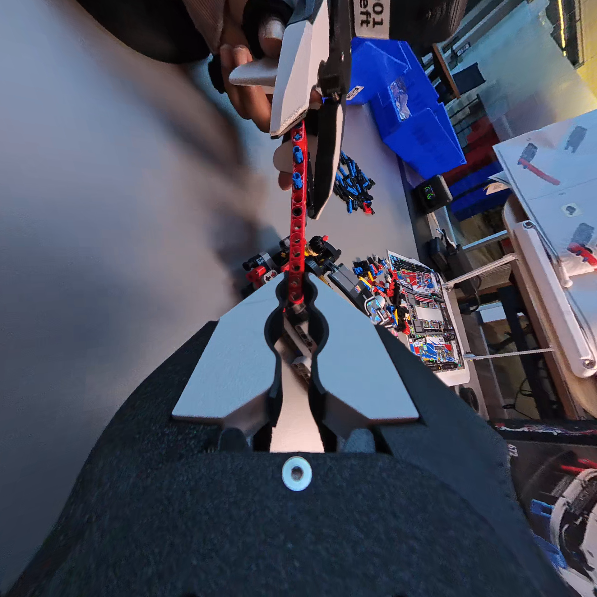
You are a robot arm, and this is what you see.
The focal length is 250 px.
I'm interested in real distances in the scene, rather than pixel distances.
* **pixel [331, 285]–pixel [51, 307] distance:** 6.7 inches.
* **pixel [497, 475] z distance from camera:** 2.1 inches.
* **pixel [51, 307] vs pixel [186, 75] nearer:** Pixel [51, 307].
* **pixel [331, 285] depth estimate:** 8.0 inches.
